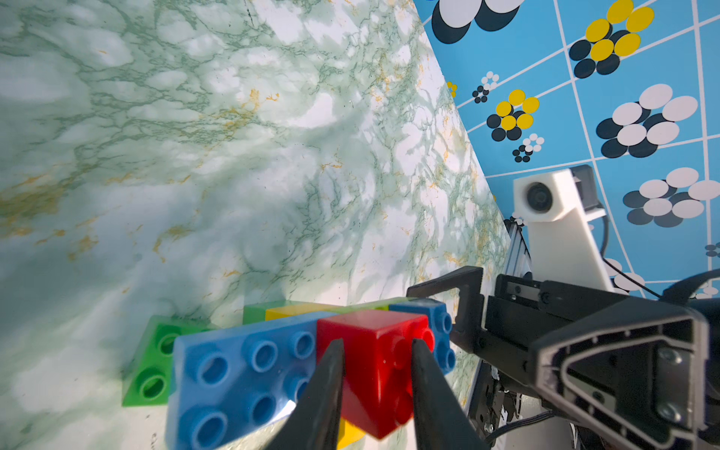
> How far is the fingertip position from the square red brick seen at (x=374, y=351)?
I estimate 12 mm.
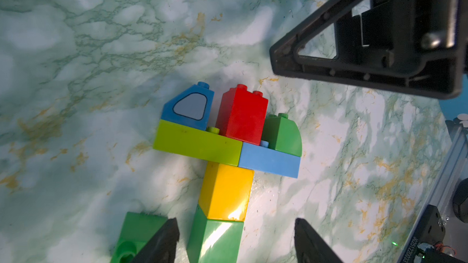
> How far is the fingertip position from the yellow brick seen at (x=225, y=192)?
I estimate 46 mm.
